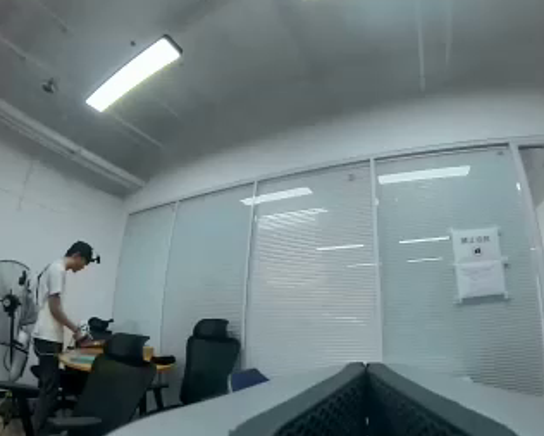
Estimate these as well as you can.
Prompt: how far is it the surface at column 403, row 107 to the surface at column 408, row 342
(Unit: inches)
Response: The vector from the surface at column 403, row 107 to the surface at column 408, row 342 has a length of 70 inches.

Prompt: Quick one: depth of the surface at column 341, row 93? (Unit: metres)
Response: Along the camera's viewing axis, the surface at column 341, row 93 is 2.21 metres out.

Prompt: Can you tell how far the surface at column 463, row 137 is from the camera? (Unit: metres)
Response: The distance from the camera to the surface at column 463, row 137 is 1.49 metres.

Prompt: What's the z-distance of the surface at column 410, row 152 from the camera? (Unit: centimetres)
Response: The range from the camera to the surface at column 410, row 152 is 167 centimetres.

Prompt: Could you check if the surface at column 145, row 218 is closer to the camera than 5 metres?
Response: Yes

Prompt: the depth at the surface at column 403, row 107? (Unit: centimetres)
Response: Along the camera's viewing axis, the surface at column 403, row 107 is 184 centimetres out.

